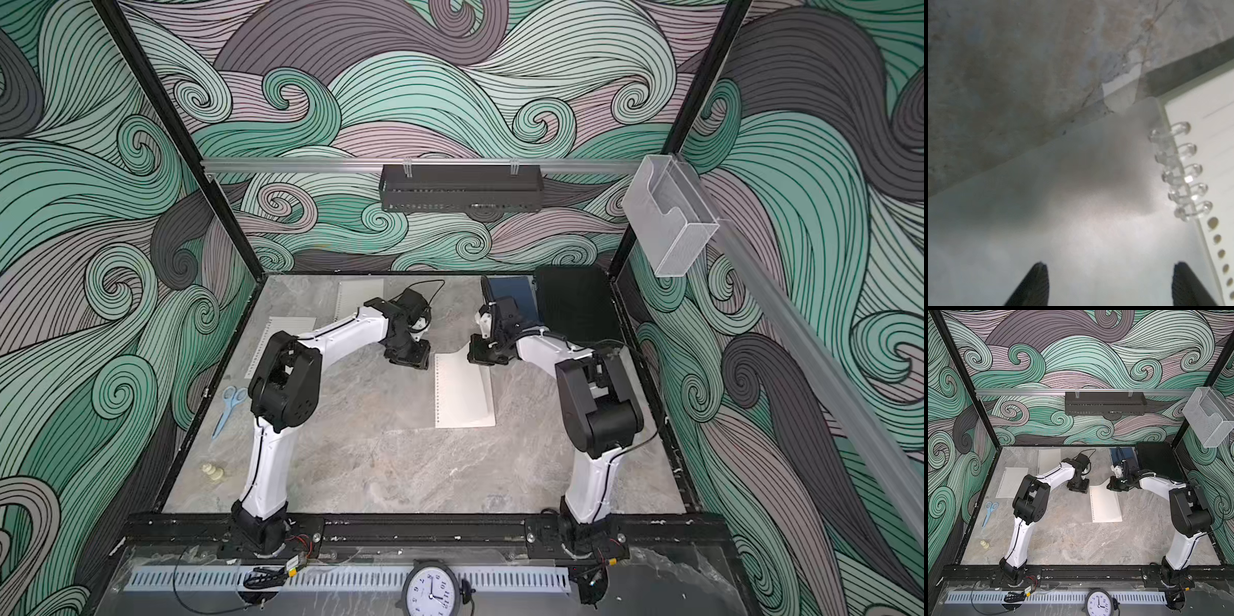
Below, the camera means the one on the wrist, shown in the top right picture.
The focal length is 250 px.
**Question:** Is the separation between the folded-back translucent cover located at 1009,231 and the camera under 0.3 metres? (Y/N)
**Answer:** Y

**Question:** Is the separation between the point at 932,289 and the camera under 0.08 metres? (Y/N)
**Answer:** N

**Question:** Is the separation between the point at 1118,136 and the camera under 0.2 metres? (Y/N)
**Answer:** Y

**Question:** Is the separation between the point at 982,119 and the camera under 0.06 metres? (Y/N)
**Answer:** N

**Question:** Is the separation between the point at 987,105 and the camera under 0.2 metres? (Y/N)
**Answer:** Y

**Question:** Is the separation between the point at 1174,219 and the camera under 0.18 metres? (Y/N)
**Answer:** Y

